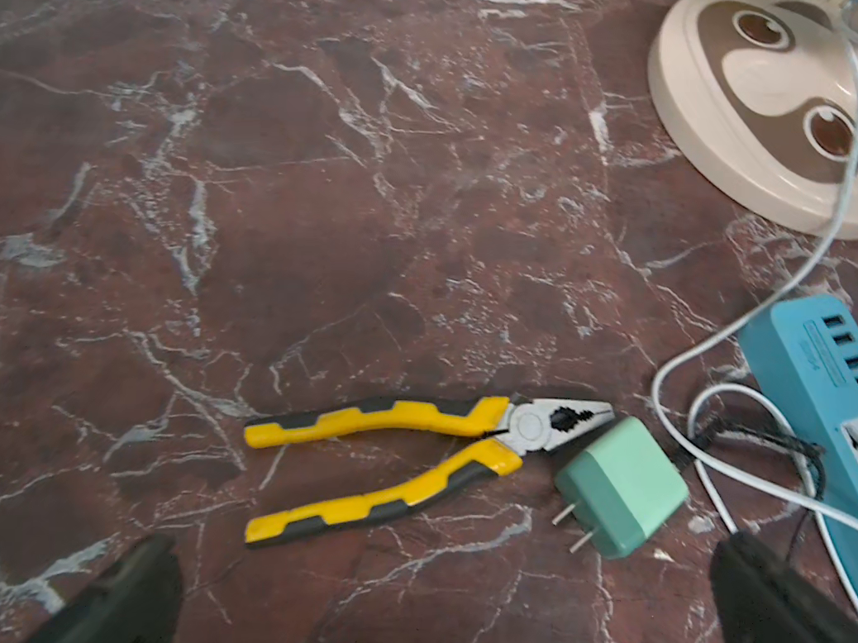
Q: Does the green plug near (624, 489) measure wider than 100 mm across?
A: no
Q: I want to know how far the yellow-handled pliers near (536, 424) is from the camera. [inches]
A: 10.6 in
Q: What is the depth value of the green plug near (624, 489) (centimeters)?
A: 24.9 cm
